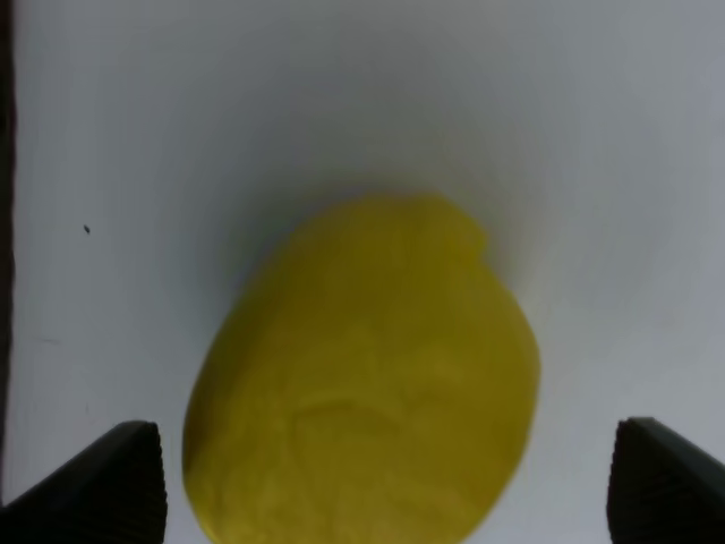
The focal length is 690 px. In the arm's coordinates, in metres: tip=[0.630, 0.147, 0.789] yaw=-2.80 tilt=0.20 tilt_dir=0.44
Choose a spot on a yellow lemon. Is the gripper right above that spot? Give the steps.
Yellow lemon: pixel (363, 375)
Going straight down, the gripper lands at: (387, 443)
Error right in the image: about -0.004 m
Error up in the image: about 0.012 m
Image right, in the arm's axes = (cos(yaw), sin(yaw)) = (cos(-2.80), sin(-2.80)) = (-0.942, -0.335)
Image up, in the arm's axes = (-sin(yaw), cos(yaw)) = (0.335, -0.942)
Move = error right * image right + error up * image up = -0.004 * (-0.942, -0.335) + 0.012 * (0.335, -0.942) = (0.008, -0.010) m
Goal = tip + move = (0.630, 0.147) + (0.008, -0.010) = (0.638, 0.137) m
Distance to move = sqrt(0.008^2 + (-0.010)^2) = 0.013 m
Lined up (within 0.02 m)? 0.013 < 0.02, so yes
